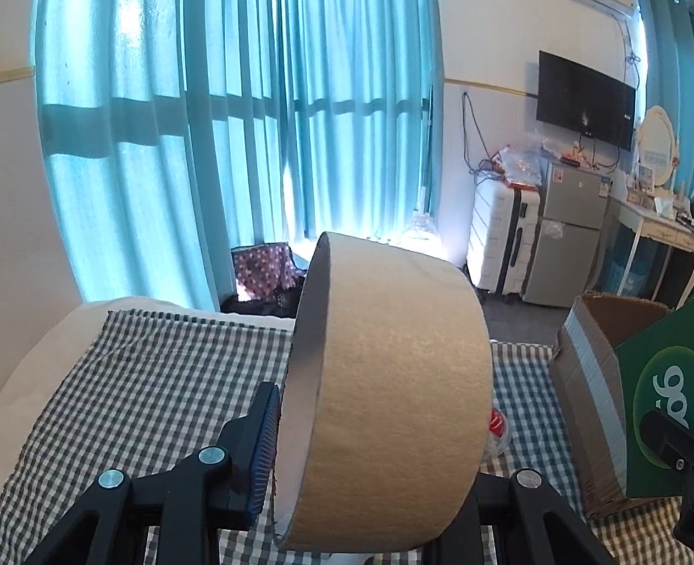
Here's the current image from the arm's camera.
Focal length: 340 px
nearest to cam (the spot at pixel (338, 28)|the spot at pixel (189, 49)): The spot at pixel (189, 49).
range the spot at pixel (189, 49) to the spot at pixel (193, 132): 13.6in.
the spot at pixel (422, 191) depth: 76.4in.
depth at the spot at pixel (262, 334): 20.7in.
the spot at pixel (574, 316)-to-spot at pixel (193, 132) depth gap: 28.2in.
